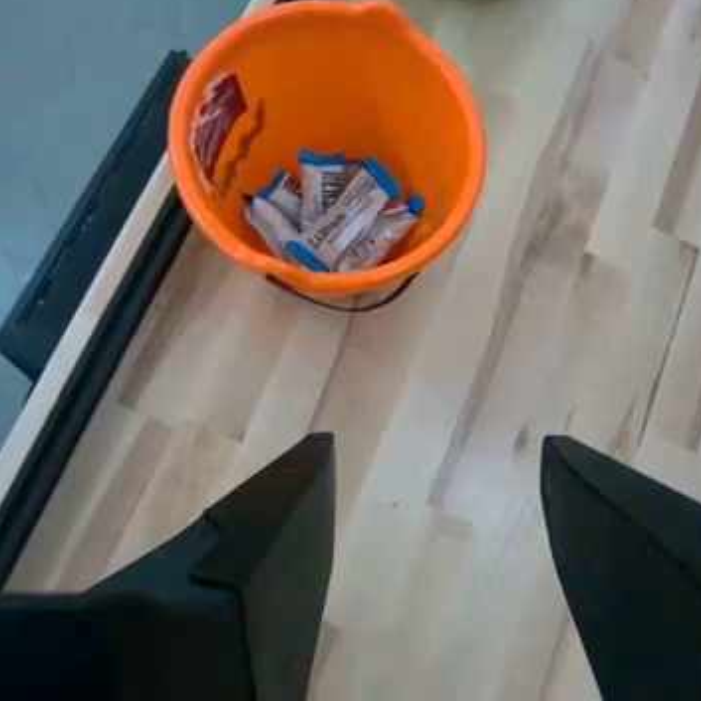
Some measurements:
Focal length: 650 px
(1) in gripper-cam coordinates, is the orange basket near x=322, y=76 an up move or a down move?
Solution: up
